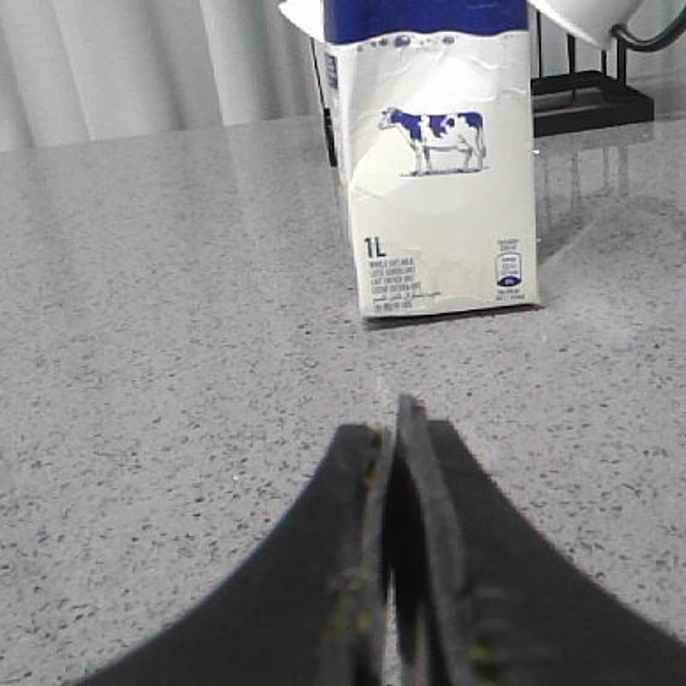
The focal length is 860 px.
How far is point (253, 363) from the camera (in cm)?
34.1
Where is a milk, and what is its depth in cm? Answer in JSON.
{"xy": [426, 106], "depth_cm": 32.1}
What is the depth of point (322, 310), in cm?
38.0
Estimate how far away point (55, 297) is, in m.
0.43
